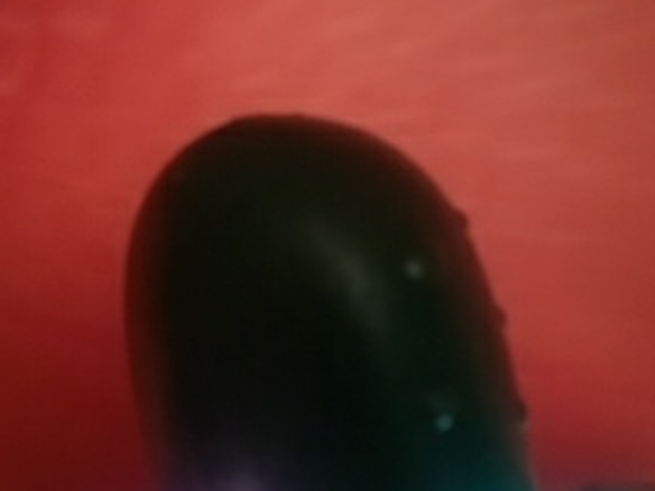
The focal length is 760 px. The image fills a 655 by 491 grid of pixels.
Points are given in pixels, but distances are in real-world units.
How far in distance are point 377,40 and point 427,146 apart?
0.014m

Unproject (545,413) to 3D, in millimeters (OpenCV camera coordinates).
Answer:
(28, 22, 97)

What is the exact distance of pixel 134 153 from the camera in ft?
0.298

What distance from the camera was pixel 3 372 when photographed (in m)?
0.093

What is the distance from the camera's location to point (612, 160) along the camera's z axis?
0.094 m

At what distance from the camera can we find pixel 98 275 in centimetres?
9.2

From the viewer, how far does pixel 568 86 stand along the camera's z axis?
0.092m

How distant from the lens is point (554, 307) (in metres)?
0.096

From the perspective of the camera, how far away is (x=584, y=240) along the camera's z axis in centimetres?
9.5

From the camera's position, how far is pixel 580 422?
3.83 inches

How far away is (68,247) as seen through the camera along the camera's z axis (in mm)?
92

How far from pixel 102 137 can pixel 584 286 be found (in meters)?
0.062

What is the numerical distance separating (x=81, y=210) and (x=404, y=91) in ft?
0.135

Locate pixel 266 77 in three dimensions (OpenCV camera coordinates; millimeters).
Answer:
(-7, -20, 91)

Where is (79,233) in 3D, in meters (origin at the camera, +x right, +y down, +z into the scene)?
(-0.030, -0.001, 0.092)
